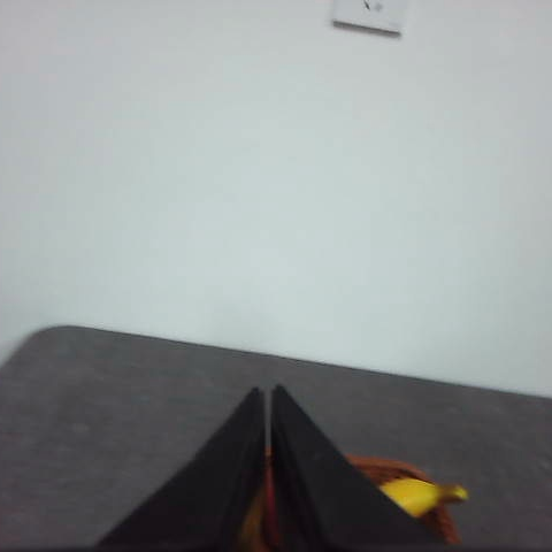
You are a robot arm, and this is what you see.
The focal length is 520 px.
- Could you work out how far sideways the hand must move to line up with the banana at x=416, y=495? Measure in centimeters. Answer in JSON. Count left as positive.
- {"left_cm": -13.3}
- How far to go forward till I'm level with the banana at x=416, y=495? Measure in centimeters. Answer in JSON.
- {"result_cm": 27.0}
